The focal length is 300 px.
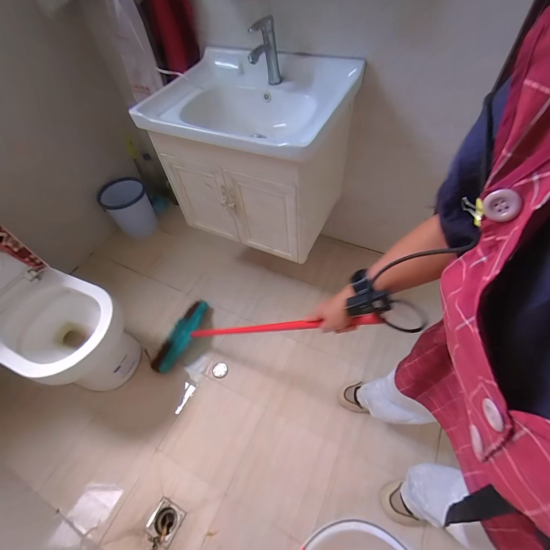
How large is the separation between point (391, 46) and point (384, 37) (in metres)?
0.065

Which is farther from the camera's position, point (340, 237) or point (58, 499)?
point (340, 237)

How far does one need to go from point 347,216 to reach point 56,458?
61.54 inches

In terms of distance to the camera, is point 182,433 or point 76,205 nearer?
point 182,433

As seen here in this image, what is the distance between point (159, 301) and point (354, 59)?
1239mm

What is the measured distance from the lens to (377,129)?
1217 mm

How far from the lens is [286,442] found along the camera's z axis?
3.463 ft

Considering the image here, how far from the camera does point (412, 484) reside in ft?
2.988

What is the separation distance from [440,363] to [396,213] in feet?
3.929

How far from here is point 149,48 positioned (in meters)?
1.113

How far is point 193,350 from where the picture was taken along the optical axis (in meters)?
1.251

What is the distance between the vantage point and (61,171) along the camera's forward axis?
1.540m

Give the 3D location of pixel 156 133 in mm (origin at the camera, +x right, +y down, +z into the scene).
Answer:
(-376, -450, 939)

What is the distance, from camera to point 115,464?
105.4 centimetres

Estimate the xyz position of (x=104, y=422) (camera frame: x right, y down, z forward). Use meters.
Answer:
(-0.645, 0.556, 1.118)

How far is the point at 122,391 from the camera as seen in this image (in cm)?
118.8

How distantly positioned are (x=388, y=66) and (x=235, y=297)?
42.26 inches

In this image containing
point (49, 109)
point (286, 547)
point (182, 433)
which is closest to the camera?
point (286, 547)

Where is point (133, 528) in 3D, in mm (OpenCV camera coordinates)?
(-456, 819, 955)

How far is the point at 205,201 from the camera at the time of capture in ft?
3.614

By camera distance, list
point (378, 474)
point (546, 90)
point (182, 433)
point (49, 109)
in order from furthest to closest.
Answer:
point (49, 109) → point (182, 433) → point (378, 474) → point (546, 90)

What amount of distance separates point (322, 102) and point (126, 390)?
1299 mm
